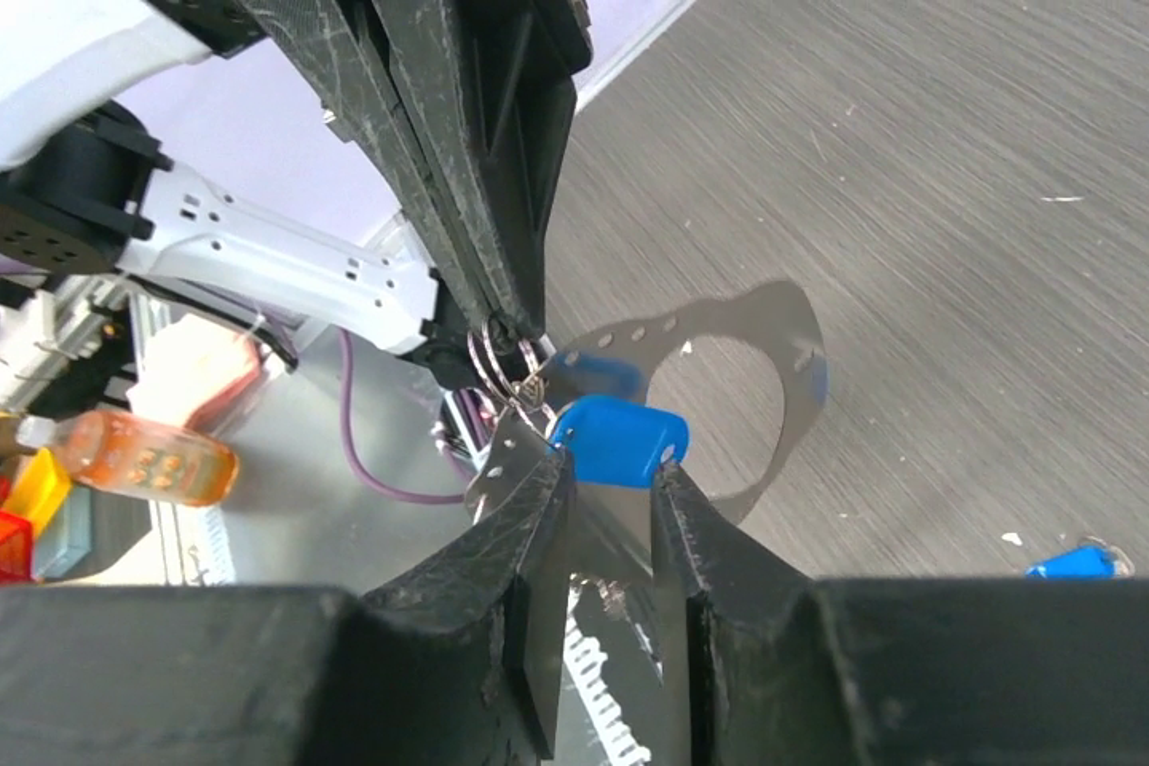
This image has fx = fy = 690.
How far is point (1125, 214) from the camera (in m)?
0.461
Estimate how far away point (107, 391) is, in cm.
130.6
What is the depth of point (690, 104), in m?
0.676
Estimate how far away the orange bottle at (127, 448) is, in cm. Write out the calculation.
Real size ~ 8.3 cm
Edges: (119, 494), (134, 417)
Apparent size = sqrt((134 - 119)**2 + (494 - 417)**2) = 78 px
Distance from the camera = focal length * real size / apparent size = 690 * 8.3 / 78 = 73.4 cm
